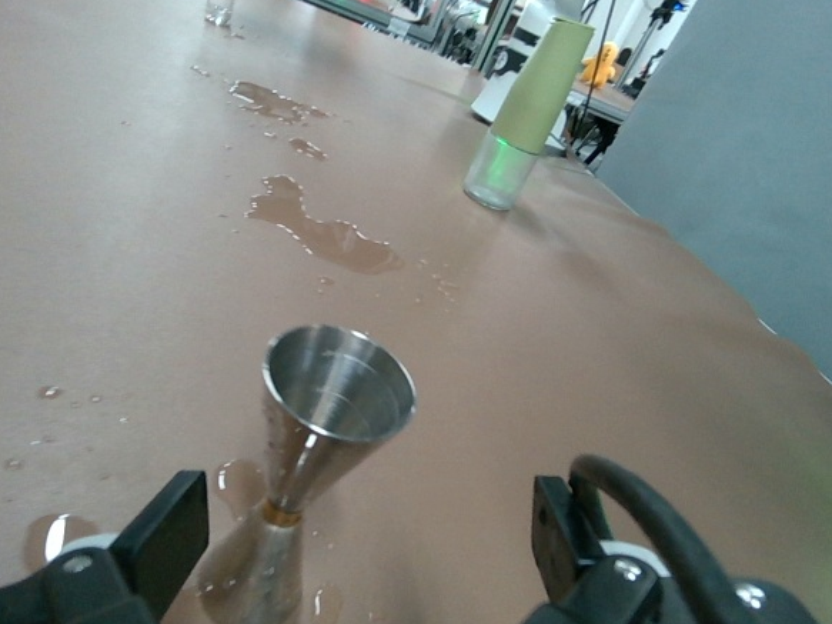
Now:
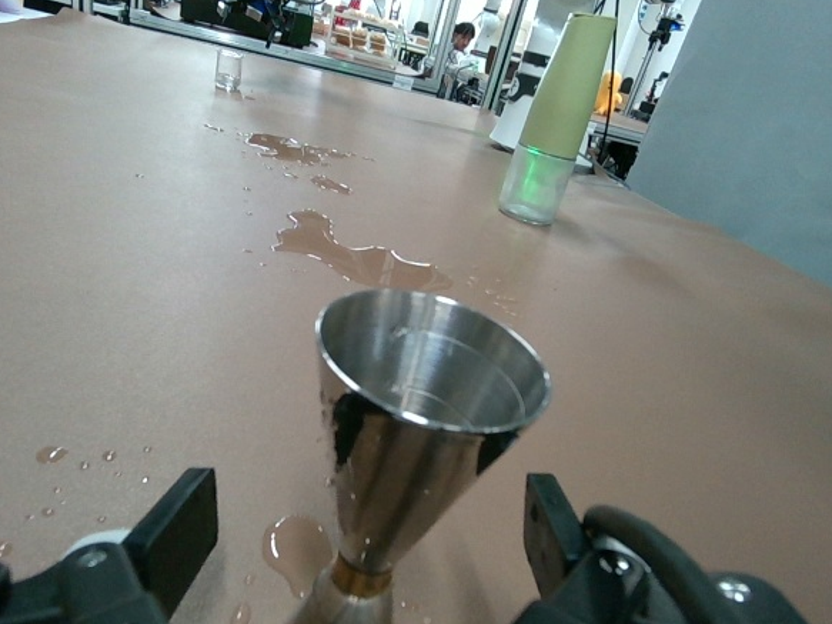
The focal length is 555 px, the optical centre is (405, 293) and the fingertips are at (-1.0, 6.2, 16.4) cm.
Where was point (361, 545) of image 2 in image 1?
[283, 495]
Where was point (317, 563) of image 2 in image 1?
[253, 496]
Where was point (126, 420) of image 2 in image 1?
[109, 369]
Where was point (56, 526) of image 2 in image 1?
[55, 451]
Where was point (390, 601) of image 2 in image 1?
[300, 531]
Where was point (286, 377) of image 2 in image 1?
[245, 342]
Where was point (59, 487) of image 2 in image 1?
[54, 421]
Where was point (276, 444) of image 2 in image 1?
[231, 400]
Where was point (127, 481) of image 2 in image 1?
[110, 420]
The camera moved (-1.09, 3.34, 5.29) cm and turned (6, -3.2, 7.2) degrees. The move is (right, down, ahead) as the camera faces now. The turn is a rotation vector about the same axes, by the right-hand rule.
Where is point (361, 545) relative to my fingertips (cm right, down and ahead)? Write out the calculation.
Match in image 1: (283, 495)
Lens distortion: small
With the camera's turn undone = (283, 495) rotated by (-6, 3.2, -7.2) degrees = (341, 574)
Parallax in y = 574 - 545 = 29 px
Pixels from centre = 574 - 293 = 281 px
Depth = (focal length * move down - pixels from centre * move ahead) / parallax = (555 * 3.34 - 281 * 5.29) / 29 = (1853.7 - 1486.49) / 29 = 367.21 / 29 = 12.7 cm
Right of the camera = (x - centre x) * depth / focal length = (361 - 405) * 12.7 / 555 = -1.0 cm
Down from the camera = (y - centre y) * depth / focal length = (545 - 293) * 12.7 / 555 = 5.8 cm
Offset = (right, down, depth) - fingertips = (-1.0, 5.8, 12.7) - (-1.0, 6.2, 16.4) = (0.0, -0.4, -3.7) cm
Is that point where the fingertips would close? maybe
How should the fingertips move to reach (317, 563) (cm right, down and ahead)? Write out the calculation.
Match in image 1: (253, 496)
Lens distortion: small, but the point shifts too little to triangulate reliably
Estimated depth ~ 19.5 cm
Right of the camera = (x - centre x) * depth / focal length = (317 - 405) * 19.5 / 555 = -3.1 cm
Down from the camera = (y - centre y) * depth / focal length = (563 - 293) * 19.5 / 555 = 9.5 cm
Offset = (right, down, depth) - fingertips = (-3.1, 9.5, 19.5) - (-1.0, 6.2, 16.4) = (-2.1, 3.3, 3.1) cm
Is that point where the fingertips would close? no
